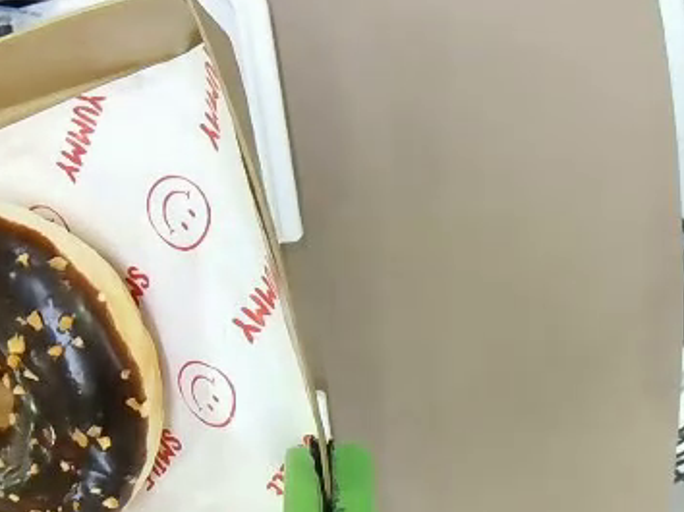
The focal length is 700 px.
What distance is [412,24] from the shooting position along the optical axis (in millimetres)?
405

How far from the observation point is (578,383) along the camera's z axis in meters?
0.45

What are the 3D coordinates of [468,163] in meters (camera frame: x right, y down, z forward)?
(0.078, -0.057, 0.423)

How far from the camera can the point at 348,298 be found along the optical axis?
0.45 meters

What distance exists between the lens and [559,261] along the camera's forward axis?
435 millimetres

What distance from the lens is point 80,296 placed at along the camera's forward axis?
147 mm

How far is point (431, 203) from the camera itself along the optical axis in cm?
42.9

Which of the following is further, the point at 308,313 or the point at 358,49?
the point at 308,313

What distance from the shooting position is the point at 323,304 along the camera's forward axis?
1.463 ft

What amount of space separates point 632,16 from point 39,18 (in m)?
0.36

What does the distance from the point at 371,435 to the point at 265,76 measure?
0.24 m

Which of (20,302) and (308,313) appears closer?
(20,302)

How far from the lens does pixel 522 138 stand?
0.42 meters

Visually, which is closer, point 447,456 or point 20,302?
point 20,302

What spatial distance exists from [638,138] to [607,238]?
67 mm

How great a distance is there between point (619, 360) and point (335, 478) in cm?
36.8

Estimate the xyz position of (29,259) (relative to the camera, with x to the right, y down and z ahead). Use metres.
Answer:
(-0.070, 0.000, 0.146)
